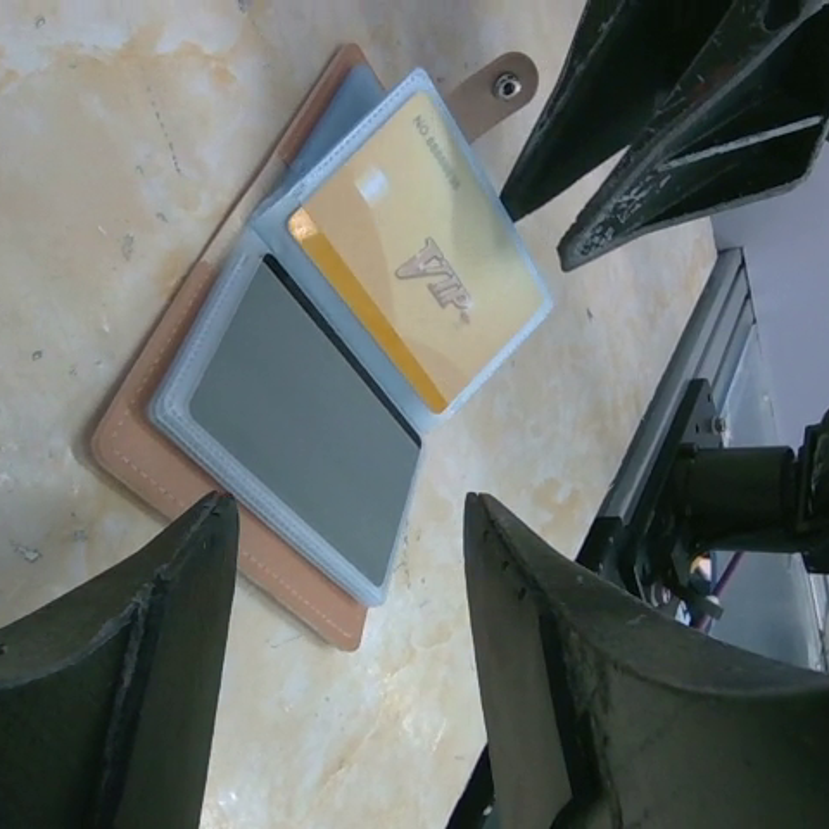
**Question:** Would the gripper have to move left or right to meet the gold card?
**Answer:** right

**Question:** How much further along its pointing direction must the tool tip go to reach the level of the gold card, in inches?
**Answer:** 3.7 inches

